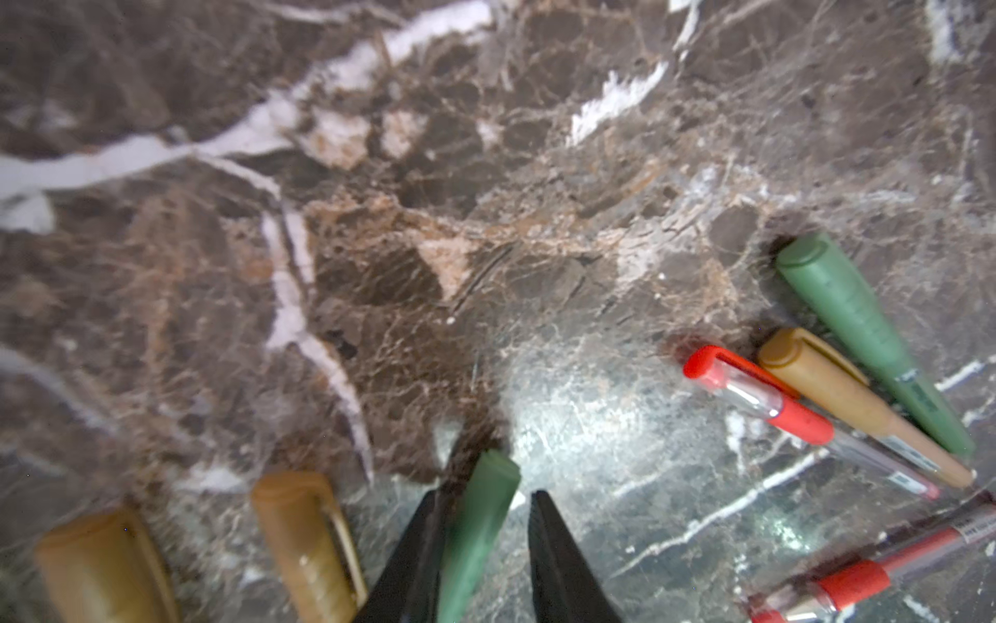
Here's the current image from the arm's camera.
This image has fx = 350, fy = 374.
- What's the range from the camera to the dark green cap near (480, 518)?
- Approximately 93 millimetres.
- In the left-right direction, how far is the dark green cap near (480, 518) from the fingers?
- Roughly 2 millimetres to the left for the dark green cap near (480, 518).
